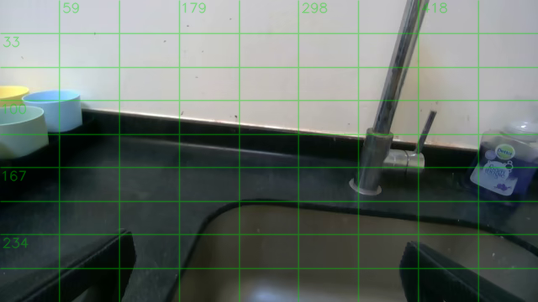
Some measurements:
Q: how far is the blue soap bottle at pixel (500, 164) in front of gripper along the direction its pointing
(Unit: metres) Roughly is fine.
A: Roughly 0.26 m ahead of the tips.
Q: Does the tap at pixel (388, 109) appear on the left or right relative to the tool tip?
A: It's right for the tap at pixel (388, 109).
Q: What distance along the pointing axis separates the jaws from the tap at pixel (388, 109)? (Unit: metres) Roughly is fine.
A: 0.27 m forward.
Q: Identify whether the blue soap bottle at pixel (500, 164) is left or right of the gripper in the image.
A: The blue soap bottle at pixel (500, 164)? right.
